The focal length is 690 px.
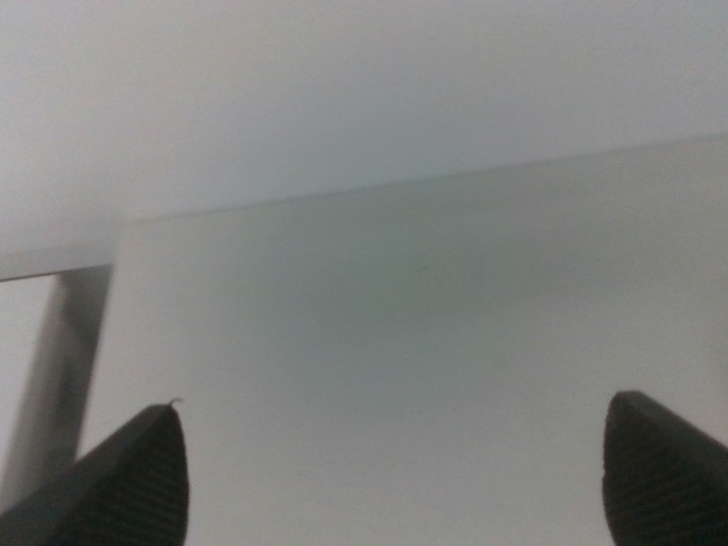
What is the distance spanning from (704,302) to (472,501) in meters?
0.258

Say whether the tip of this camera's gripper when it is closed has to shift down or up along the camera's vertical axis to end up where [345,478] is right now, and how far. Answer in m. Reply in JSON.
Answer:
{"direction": "down", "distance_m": 0.117}

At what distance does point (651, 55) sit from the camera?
602 mm

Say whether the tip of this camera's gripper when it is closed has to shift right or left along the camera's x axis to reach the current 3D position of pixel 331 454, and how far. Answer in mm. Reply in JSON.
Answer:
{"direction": "left", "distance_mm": 29}

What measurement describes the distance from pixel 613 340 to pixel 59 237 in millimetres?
532

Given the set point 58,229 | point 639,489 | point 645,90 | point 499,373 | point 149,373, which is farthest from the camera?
point 58,229

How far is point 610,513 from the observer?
116 millimetres

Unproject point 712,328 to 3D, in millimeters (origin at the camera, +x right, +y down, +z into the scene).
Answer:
(275, 44, 544)

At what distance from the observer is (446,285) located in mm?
603

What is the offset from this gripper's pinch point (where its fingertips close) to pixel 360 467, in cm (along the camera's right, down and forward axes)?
(-0.8, 11.1, 38.1)

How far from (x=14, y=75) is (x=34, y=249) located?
211 millimetres

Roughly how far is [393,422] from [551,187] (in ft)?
0.959

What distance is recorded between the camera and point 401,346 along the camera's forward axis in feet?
1.858

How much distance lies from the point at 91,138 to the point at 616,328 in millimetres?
473

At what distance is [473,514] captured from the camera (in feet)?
1.540

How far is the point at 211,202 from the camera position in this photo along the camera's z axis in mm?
679

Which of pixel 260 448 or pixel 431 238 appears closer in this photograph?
pixel 260 448

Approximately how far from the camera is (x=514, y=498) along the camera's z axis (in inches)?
18.66

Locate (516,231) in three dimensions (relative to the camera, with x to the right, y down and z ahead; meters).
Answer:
(0.141, -0.039, 0.636)

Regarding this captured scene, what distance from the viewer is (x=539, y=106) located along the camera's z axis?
63.2cm

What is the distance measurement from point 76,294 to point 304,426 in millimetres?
289

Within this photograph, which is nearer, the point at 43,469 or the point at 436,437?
the point at 436,437

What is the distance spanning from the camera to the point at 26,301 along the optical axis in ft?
2.131

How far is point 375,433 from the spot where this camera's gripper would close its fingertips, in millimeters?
408

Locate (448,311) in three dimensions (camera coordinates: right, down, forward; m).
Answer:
(0.072, 0.033, 0.584)

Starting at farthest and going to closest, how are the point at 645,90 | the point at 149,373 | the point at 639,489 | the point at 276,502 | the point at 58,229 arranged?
1. the point at 58,229
2. the point at 645,90
3. the point at 149,373
4. the point at 276,502
5. the point at 639,489

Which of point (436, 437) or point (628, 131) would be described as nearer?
point (436, 437)
